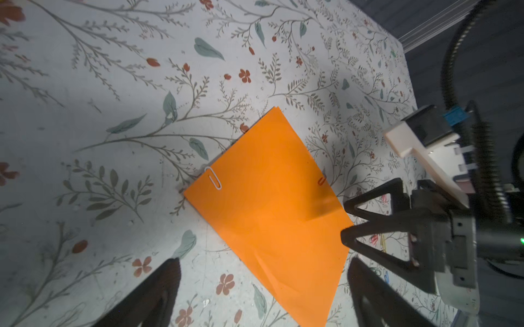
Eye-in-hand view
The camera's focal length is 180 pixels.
Along where the gripper points, the separation between its tips and the orange document is 9.5 cm.
Measured along the approach axis, the fingertips are short of the white paperclip by 8.2 cm.
The white paperclip is positioned to the gripper's left.
For alignment with the orange document, the direction of travel is right.
